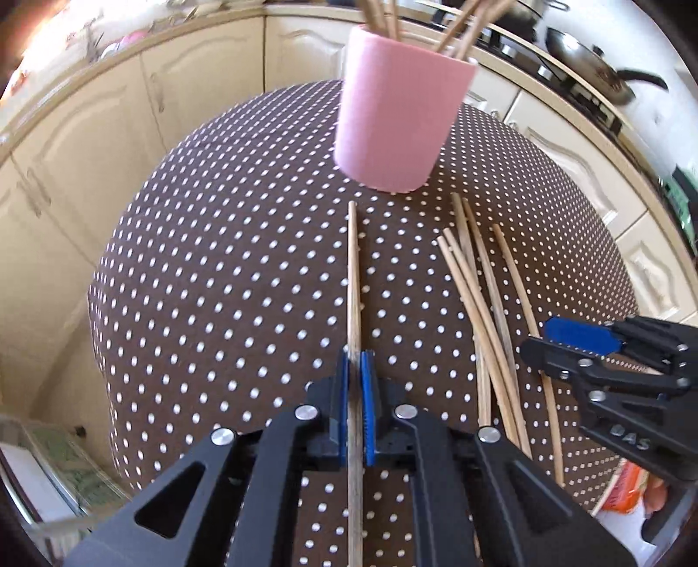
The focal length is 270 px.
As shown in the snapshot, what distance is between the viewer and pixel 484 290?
165 mm

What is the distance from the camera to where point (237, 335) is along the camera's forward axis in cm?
12.8

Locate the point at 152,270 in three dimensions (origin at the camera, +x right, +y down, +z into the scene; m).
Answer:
(-0.121, -0.013, 0.131)

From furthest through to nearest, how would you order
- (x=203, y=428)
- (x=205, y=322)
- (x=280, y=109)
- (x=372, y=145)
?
(x=280, y=109) > (x=372, y=145) > (x=205, y=322) > (x=203, y=428)

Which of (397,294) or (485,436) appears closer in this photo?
(485,436)

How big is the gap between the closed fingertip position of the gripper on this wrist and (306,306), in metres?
0.038

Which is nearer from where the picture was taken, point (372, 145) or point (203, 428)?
point (203, 428)

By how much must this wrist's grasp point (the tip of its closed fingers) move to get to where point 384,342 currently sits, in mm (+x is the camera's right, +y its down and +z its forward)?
(18, -8, 9)

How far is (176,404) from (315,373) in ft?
0.248

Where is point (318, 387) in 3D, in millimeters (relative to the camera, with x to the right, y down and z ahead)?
(-12, 36, 95)

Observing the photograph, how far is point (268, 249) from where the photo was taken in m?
0.152

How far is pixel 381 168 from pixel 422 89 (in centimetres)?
6.5

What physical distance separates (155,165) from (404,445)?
3.160 ft

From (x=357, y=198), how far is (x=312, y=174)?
0.040 m

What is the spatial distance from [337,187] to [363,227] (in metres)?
0.040

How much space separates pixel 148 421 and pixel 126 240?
4.74 inches

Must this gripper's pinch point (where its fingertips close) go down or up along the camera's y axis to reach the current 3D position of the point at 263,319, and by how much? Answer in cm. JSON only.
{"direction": "up", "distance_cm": 2.0}

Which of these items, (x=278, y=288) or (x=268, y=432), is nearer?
(x=268, y=432)

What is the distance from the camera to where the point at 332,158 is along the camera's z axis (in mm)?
197

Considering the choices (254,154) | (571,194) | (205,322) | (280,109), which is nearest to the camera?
(205,322)

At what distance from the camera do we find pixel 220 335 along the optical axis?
126 millimetres

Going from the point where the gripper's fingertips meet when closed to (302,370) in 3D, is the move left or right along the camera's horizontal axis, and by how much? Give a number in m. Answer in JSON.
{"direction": "left", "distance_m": 0.023}

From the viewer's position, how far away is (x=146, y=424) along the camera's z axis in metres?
0.095

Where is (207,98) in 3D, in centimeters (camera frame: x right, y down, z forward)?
(-47.0, -63.1, 61.4)

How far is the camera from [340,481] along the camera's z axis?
0.104 meters

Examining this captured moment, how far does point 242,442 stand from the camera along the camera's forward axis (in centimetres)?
6.5

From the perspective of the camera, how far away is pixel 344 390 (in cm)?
9.4
